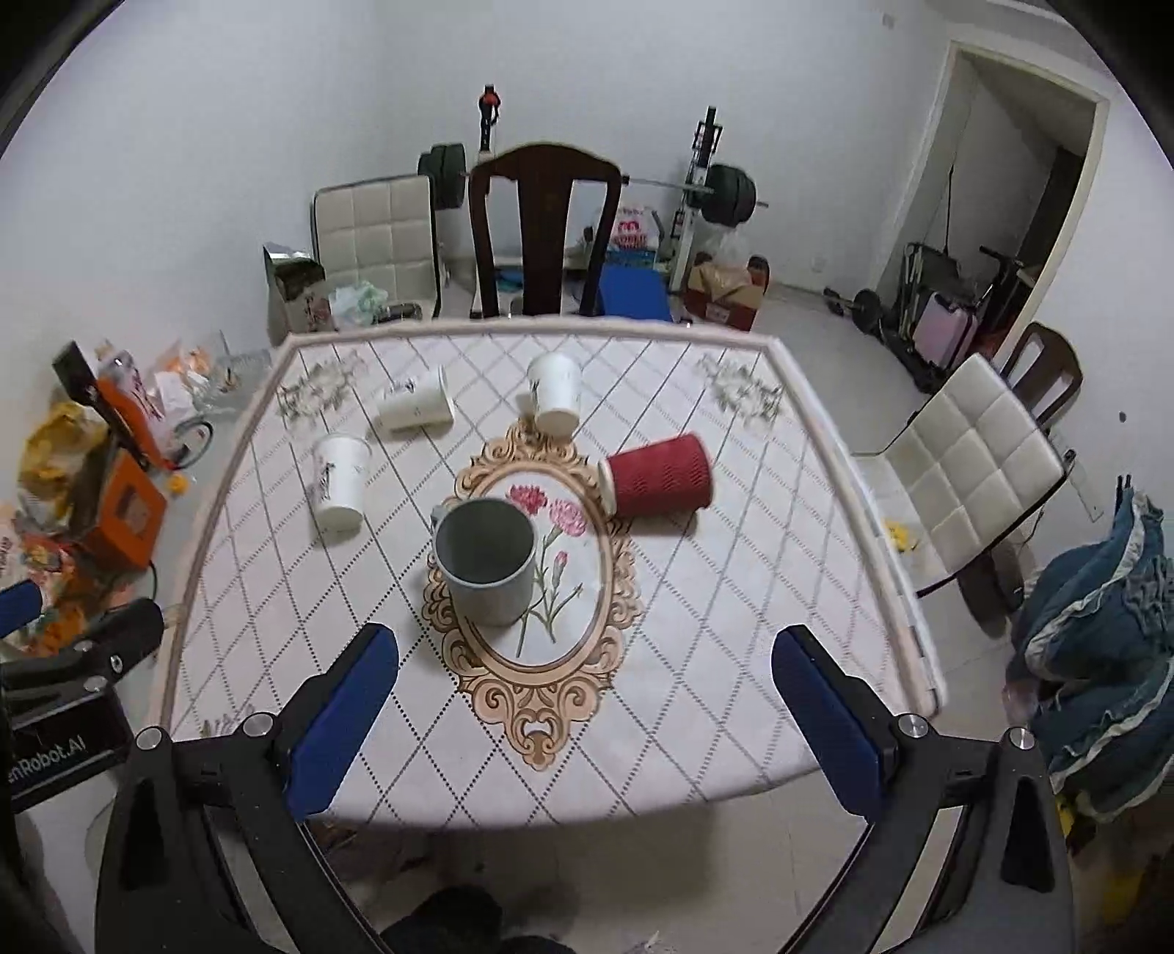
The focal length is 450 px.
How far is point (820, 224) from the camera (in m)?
2.120
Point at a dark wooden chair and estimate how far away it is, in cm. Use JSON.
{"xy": [543, 227], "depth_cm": 110.8}
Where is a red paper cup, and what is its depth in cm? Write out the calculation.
Location: (658, 475)
Edge pixels: (645, 445), (666, 517)
Apparent span = √((666 − 645)² + (517 − 445)²) = 75 px
Actual span ≈ 8.1 cm
Distance = focal length × actual span / apparent span = 450 × 8.1 / 75 = 48.6 cm
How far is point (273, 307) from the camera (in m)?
0.939
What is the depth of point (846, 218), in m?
2.062
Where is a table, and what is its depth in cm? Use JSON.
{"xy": [734, 720], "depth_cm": 37.4}
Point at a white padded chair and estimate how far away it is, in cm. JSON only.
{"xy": [968, 461], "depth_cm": 78.7}
